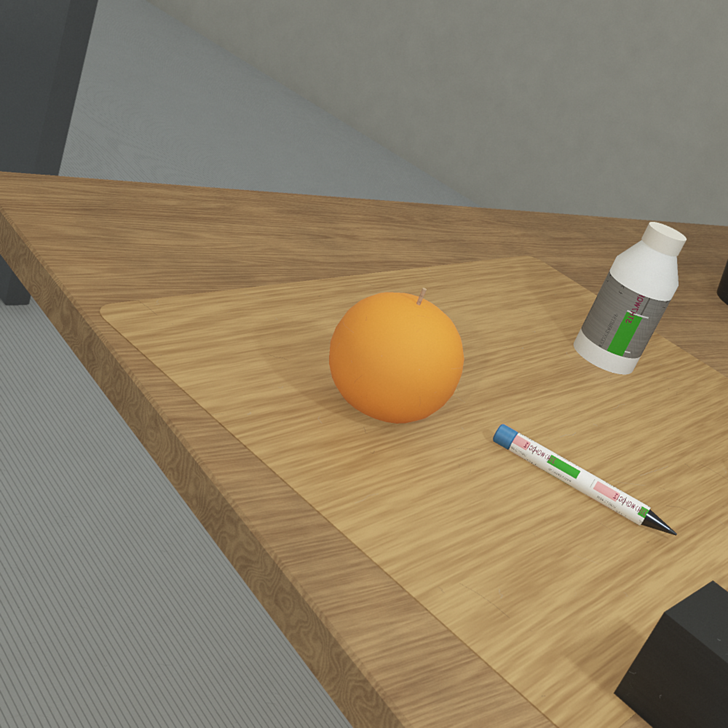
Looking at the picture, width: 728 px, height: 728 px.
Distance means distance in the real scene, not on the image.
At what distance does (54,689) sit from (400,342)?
860 mm

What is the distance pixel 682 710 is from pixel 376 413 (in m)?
0.231

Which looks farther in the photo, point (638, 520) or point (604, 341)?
point (604, 341)

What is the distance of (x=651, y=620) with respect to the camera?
553mm

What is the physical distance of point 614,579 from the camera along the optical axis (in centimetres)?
57.5

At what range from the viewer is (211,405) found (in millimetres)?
585

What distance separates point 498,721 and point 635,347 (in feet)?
1.418

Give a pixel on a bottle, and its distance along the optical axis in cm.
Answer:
[632, 301], 80.1 cm

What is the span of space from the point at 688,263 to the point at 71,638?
86.8 centimetres

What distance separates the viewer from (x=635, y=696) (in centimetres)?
48.4

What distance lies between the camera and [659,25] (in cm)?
308.7

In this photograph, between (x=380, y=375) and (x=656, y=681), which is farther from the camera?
(x=380, y=375)

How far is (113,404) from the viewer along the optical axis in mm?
603

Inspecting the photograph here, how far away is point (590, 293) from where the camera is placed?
3.198 ft

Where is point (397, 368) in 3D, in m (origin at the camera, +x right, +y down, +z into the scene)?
(0.019, 0.002, 0.592)

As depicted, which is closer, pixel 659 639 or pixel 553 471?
pixel 659 639

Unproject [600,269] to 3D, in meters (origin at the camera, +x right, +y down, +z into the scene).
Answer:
(0.234, -0.093, 1.051)

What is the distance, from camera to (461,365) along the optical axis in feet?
2.029
